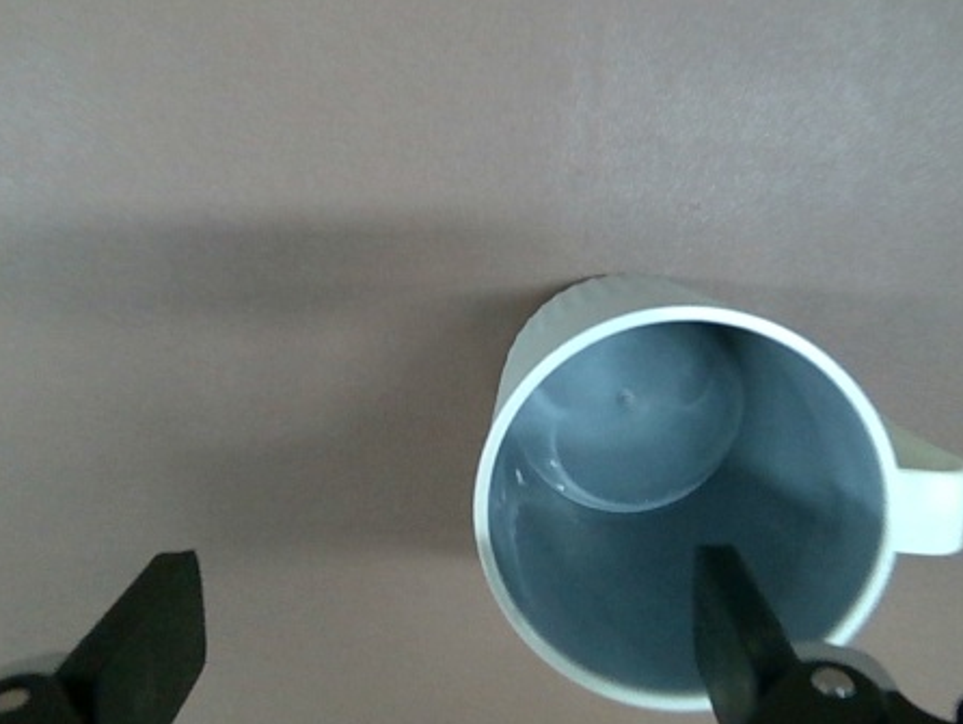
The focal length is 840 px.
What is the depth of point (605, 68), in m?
0.243
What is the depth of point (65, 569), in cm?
26.1
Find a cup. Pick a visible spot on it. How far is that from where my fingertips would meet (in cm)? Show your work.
Where the fingertips would meet: at (449, 565), depth ≈ 16.4 cm
Cup: at (668, 420), depth ≈ 24.4 cm
Ahead = object depth - fingertip depth = 24.4 - 16.4 = 8.0 cm
Right of the fingertips ≈ 5.9 cm
Down from the fingertips ≈ -1.3 cm
Total distance = √(ahead² + right² + down²) = √(8.0² + 5.9² + (-1.3)²) = 10.0 cm
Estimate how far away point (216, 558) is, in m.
0.259
